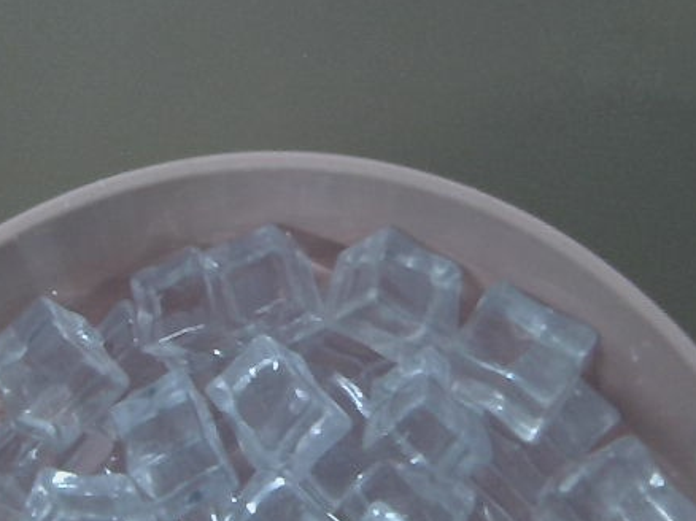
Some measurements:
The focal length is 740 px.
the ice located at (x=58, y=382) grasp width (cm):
3
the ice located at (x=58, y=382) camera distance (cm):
17
